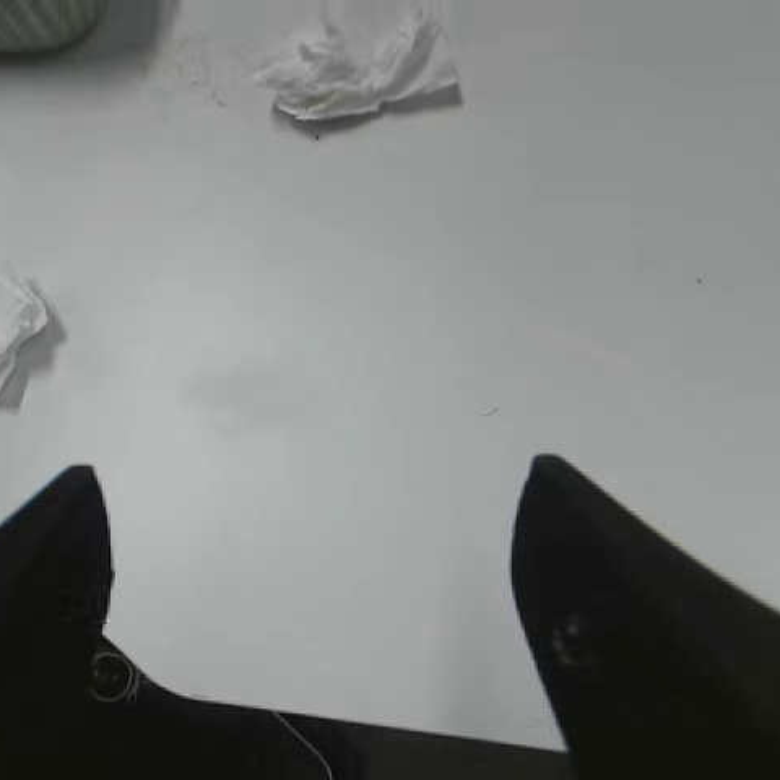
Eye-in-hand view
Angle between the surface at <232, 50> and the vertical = 90 degrees
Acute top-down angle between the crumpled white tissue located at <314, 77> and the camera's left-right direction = 14 degrees
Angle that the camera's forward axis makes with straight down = 13 degrees
